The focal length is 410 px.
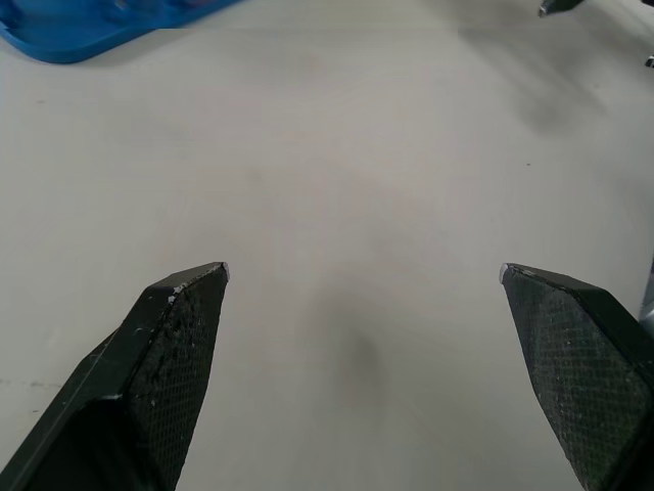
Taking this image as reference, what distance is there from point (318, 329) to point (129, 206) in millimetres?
68

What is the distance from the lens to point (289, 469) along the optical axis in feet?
0.321

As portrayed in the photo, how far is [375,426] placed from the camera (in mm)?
112

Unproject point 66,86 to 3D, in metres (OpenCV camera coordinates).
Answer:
(-0.089, -0.055, 0.135)

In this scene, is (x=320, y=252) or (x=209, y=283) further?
(x=320, y=252)

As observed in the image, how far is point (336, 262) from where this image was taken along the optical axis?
0.134 meters

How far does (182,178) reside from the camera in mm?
131

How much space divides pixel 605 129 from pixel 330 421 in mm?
226

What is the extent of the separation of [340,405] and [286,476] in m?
0.023

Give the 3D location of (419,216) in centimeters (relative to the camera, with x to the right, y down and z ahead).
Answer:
(3.5, -1.2, 15.4)

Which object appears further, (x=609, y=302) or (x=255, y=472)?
(x=255, y=472)

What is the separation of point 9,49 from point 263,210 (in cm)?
10.3

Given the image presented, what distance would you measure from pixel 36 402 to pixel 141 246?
0.046m

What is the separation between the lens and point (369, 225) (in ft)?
0.477

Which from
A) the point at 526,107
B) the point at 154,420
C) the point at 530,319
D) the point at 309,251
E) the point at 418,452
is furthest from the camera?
the point at 526,107

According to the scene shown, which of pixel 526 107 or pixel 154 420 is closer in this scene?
pixel 154 420

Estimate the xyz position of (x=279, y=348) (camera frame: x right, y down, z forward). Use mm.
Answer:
(-13, 28, 112)

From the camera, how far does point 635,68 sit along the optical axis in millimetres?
271

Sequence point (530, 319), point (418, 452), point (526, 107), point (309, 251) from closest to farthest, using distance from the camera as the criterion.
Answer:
point (530, 319), point (418, 452), point (309, 251), point (526, 107)

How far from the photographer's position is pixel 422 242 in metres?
0.148

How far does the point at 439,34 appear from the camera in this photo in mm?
216

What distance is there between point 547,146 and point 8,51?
22.9 centimetres

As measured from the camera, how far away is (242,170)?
0.140 meters
